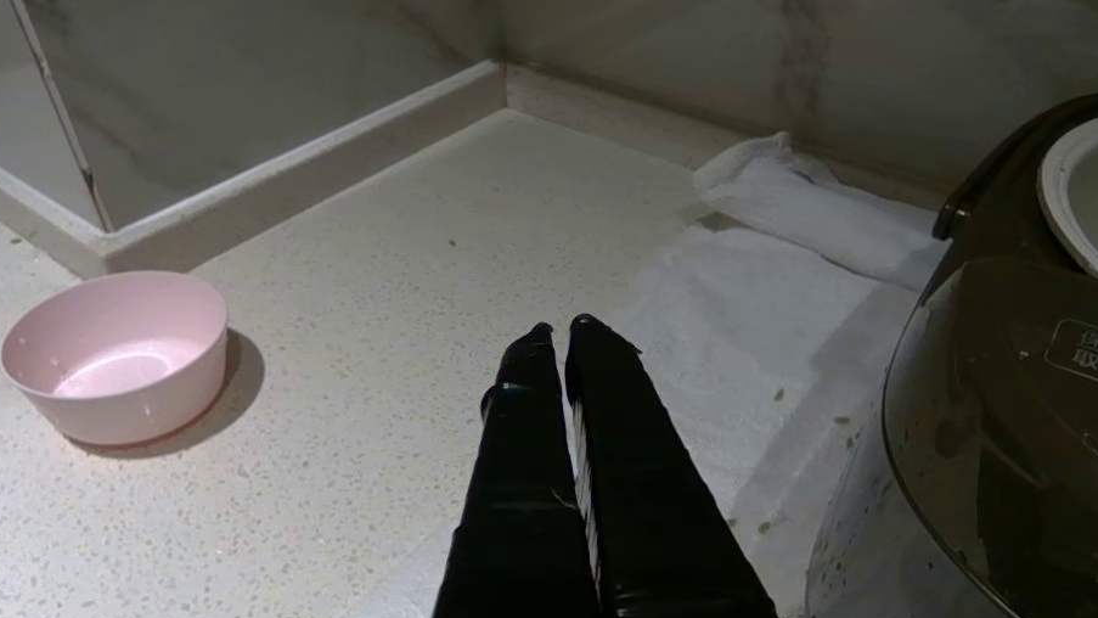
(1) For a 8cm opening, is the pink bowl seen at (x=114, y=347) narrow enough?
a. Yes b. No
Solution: b. No
